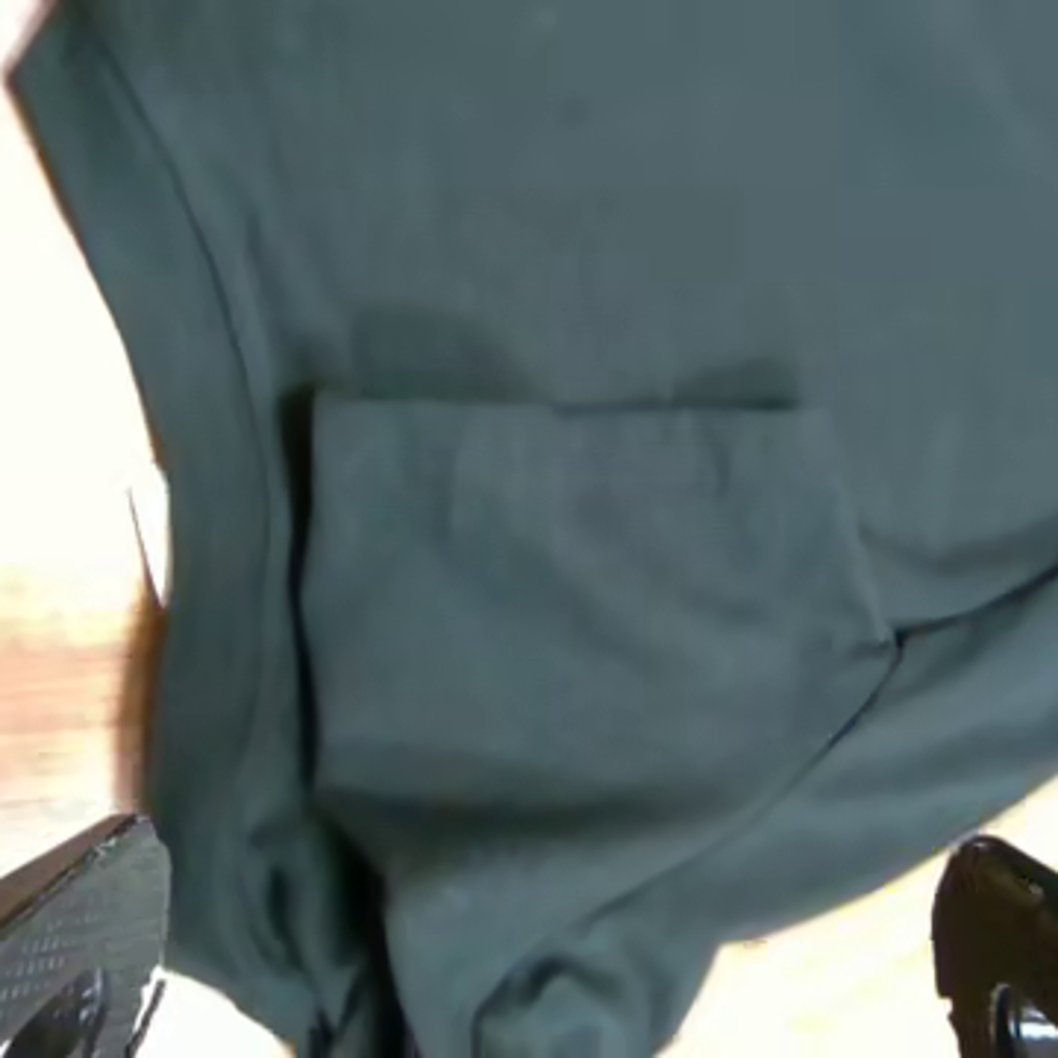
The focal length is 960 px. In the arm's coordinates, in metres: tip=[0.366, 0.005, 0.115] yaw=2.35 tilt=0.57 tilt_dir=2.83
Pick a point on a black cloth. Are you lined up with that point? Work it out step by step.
Black cloth: pixel (806, 401)
Spot straight below the gripper: (262, 581)
Error right in the picture ≈ 0.151 m
Error up in the picture ≈ 0.033 m
Picture right, in the arm's axes = (cos(yaw), sin(yaw)) = (cos(2.35), sin(2.35)) = (-0.703, 0.711)
Picture up, in the arm's axes = (-sin(yaw), cos(yaw)) = (-0.711, -0.703)
Move = error right · picture right + error up · picture up = 0.151 · (-0.703, 0.711) + 0.033 · (-0.711, -0.703) = (-0.130, 0.084) m
New position = tip + move = (0.366, 0.005) + (-0.130, 0.084) = (0.236, 0.089) m
Length of the move = √((-0.130)² + 0.084²) = 0.155 m
Lined up (within 0.02 m)? 0.155 ≥ 0.02, so no
